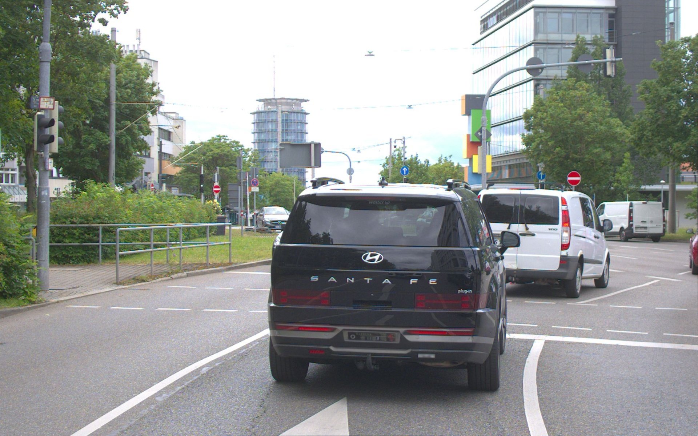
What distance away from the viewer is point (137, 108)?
227 ft

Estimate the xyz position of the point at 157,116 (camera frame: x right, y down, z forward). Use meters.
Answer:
(-11.39, -5.80, 74.96)

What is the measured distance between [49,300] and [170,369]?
727 centimetres

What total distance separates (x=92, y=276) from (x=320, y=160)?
21143mm

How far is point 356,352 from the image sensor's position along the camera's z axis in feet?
30.4

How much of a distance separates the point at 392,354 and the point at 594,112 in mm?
66673

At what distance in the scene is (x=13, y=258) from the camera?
17.0 meters

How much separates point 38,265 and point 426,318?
34.0 feet

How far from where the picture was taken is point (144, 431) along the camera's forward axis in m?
8.47

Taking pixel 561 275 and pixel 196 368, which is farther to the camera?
pixel 561 275

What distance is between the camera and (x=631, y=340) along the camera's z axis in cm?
1521

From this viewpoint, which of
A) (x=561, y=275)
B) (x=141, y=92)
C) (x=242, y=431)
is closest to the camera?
(x=242, y=431)

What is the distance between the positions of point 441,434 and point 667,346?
7.05 metres

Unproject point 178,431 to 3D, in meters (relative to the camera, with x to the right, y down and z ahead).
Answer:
(-1.12, 1.45, 8.34)

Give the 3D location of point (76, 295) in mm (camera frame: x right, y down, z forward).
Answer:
(-4318, 1297, 19872)

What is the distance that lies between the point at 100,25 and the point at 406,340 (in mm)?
41794

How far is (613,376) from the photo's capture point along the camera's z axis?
1171 centimetres

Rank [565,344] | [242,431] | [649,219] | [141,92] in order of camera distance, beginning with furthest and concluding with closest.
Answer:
1. [141,92]
2. [649,219]
3. [565,344]
4. [242,431]

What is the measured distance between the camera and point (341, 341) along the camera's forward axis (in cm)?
877

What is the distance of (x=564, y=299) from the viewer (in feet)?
70.1

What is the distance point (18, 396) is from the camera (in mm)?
10021

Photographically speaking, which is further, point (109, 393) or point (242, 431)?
point (109, 393)
